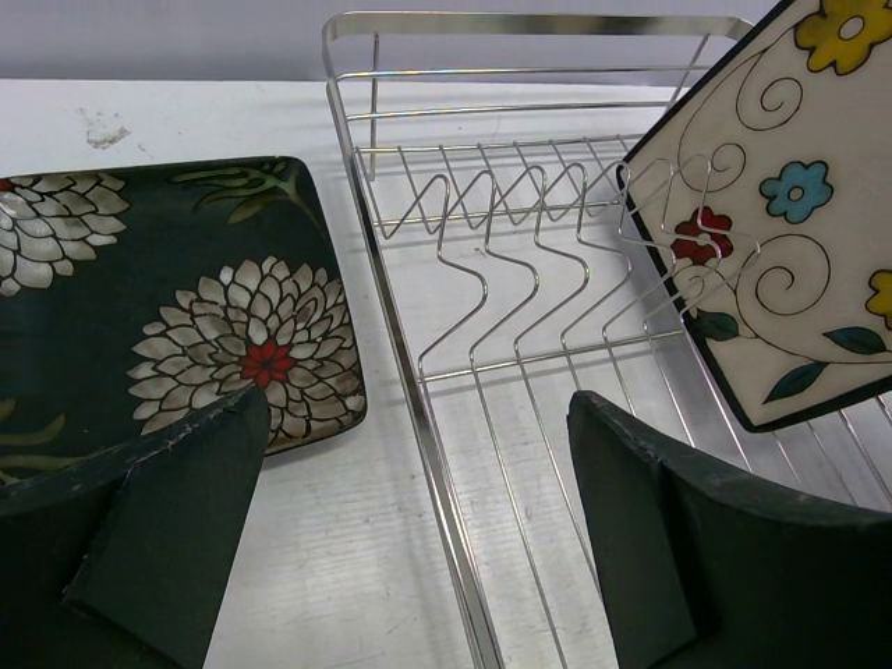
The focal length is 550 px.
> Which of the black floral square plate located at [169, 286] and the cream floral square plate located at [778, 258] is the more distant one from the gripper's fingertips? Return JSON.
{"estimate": "cream floral square plate"}
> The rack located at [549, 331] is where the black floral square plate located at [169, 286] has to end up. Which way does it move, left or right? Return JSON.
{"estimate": "right"}
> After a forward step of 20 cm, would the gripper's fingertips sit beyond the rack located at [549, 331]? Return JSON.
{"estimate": true}
